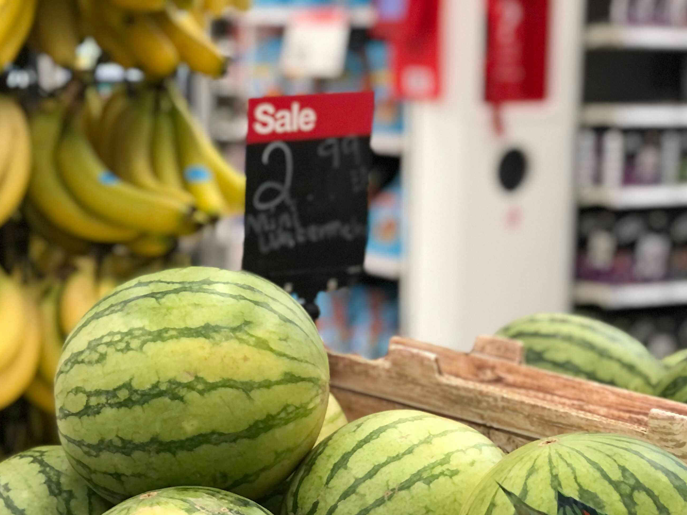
Input: What is the distance between the camera and the red sale tag near x=310, y=117 in meters? Number only.
Output: 1.37
Input: Determine the length of the price tag on watermelon near x=308, y=189. Measure in meters. Number only.
Output: 0.16
Input: Give me the width of the yellow banana near x=54, y=184, please. Measure in meters. Number only.
Output: 0.04
